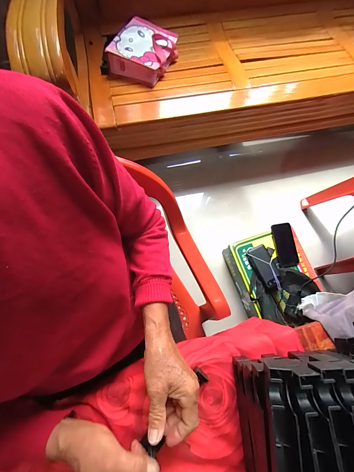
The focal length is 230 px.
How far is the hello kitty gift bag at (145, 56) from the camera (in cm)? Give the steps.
Edges: (112, 40), (168, 66)
Real size across the view ≈ 22.5 cm
Size in pixels = sqrt((168 - 112)^2 + (66 - 40)^2) = 62 px
Depth = focal length * real size / size in pixels = 230 * 22.5 / 62 = 83.5 cm
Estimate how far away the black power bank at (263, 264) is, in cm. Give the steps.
Edges: (254, 247), (273, 289)
Real size across the view ≈ 17.0 cm
Size in pixels = sqrt((273 - 254)^2 + (289 - 247)^2) = 46 px
Depth = focal length * real size / size in pixels = 230 * 17.0 / 46 = 85.0 cm
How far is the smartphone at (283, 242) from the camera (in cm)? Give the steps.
Edges: (280, 223), (290, 267)
Real size across the view ≈ 17.6 cm
Size in pixels = sqrt((290 - 280)^2 + (267 - 223)^2) = 45 px
Depth = focal length * real size / size in pixels = 230 * 17.6 / 45 = 90.0 cm
